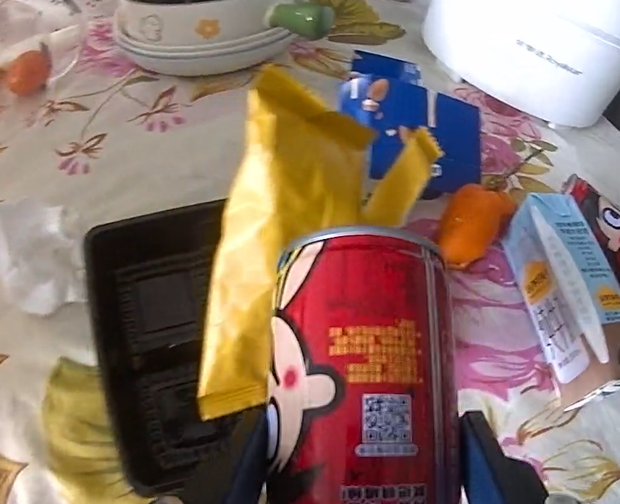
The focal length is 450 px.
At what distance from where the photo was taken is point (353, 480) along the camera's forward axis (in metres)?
0.084

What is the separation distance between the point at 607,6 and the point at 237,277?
13.61 inches

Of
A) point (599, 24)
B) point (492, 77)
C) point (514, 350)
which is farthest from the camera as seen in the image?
point (492, 77)

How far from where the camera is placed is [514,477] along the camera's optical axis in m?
0.075

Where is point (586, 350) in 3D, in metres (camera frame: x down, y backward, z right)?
(0.044, -0.181, 0.133)

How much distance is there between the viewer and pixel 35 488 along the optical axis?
15.2 centimetres

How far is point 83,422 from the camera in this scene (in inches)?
6.91

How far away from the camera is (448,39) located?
0.370 metres

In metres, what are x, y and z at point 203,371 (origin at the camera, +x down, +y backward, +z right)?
(0.043, -0.158, -0.040)

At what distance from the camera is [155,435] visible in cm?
16.7

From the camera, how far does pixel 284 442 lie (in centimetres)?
9.5

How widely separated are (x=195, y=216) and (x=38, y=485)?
14.4 cm

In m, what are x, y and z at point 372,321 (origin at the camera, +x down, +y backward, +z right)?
(0.015, -0.098, 0.014)

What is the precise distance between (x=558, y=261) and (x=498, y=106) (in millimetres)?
226

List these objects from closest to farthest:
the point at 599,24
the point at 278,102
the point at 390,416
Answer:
the point at 390,416, the point at 278,102, the point at 599,24

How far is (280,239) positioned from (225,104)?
210mm

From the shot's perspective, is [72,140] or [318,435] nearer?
[318,435]

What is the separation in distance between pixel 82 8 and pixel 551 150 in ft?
1.591

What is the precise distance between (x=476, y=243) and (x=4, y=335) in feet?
0.861

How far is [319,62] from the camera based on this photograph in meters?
0.371

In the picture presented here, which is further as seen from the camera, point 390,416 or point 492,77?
point 492,77

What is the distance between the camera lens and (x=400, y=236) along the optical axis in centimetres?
10.6

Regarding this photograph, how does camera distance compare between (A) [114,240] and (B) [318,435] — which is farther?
(A) [114,240]
